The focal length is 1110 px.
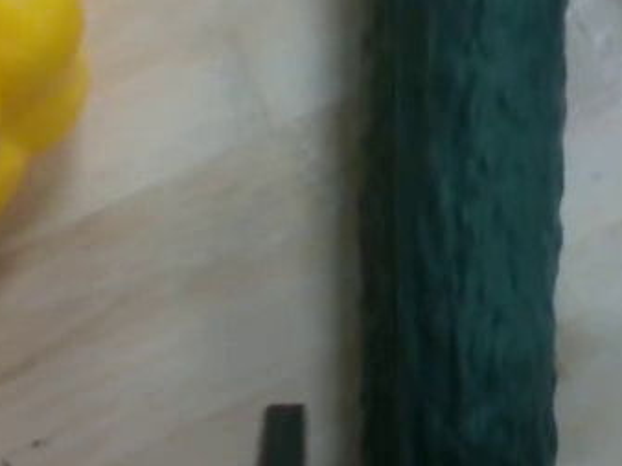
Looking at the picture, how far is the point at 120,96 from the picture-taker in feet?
0.749

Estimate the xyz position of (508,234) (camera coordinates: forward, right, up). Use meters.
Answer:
(0.191, 0.034, 0.000)

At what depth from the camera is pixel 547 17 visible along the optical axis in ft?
0.654

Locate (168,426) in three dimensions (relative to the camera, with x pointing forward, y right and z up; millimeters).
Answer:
(218, -28, -38)

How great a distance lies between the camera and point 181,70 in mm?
229

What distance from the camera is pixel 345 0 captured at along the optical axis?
0.230 m

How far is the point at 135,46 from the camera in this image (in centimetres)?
23.0

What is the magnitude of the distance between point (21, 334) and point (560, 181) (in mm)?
108

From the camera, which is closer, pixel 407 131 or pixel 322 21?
pixel 407 131

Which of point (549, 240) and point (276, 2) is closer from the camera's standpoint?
point (549, 240)

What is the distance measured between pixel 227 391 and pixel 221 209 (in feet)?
0.120

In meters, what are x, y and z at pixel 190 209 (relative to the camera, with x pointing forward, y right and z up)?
(0.224, -0.024, 0.005)

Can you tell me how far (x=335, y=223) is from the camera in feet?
0.731

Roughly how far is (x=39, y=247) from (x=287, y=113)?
0.185 ft

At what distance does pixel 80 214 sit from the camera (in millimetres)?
225

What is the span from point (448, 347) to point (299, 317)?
42 mm

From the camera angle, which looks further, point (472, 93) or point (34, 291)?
point (34, 291)

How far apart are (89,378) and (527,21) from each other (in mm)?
108

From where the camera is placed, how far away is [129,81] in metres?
0.229

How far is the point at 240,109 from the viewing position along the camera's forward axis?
0.746ft

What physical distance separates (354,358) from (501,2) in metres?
0.073
